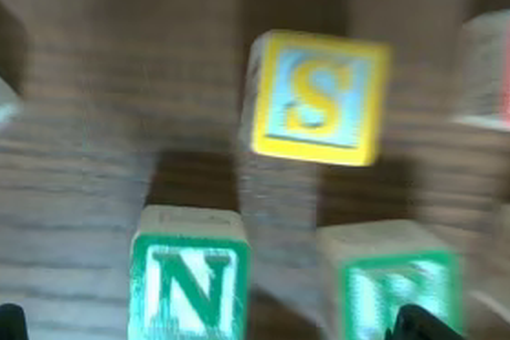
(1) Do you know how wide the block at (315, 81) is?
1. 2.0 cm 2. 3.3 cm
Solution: 2
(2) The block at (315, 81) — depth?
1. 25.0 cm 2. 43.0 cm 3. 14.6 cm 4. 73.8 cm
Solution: 3
